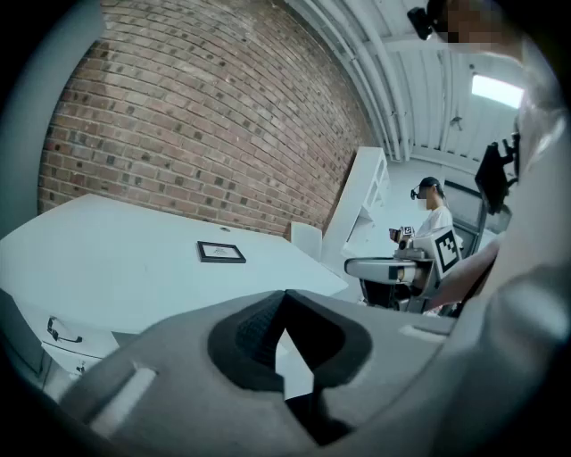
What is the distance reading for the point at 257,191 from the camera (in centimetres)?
82.4

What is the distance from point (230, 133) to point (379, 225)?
2532mm

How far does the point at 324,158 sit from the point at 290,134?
1.364 ft

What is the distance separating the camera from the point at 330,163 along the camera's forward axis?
3.793ft

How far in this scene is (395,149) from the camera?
5.425 ft

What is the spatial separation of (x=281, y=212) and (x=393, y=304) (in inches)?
35.18

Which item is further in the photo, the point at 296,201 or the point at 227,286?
the point at 296,201

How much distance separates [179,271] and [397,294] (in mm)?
461

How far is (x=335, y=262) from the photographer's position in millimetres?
1240

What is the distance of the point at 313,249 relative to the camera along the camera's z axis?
120.8 cm

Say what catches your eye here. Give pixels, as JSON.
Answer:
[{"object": "strip light", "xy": [495, 88]}]

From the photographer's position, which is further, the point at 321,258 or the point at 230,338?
the point at 321,258

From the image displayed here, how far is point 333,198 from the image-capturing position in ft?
4.52

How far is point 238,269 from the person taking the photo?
1.344 ft

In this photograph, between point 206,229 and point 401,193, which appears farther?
point 401,193

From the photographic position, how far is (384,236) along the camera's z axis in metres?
2.03

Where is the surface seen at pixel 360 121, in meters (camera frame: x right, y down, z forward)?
(0.902, -1.247, 1.237)

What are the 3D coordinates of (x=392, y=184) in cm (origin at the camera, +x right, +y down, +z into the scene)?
(200.1, -79.0, 207.0)
